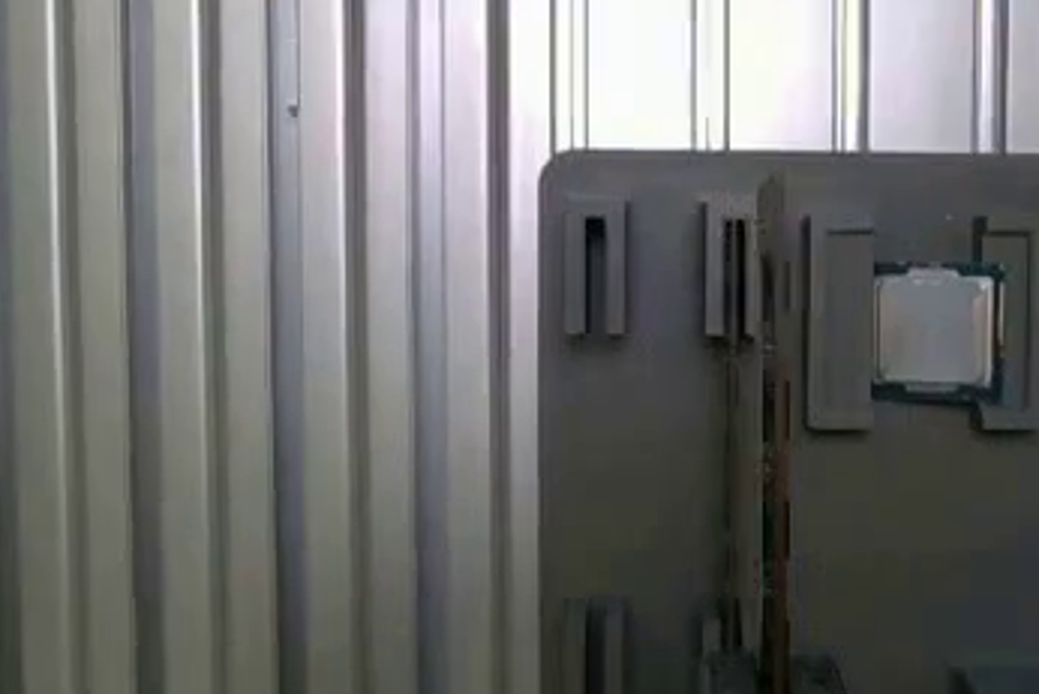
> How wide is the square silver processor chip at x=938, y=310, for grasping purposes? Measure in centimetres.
Around 3.3cm
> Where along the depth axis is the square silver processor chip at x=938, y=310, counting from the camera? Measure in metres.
Around 0.316m
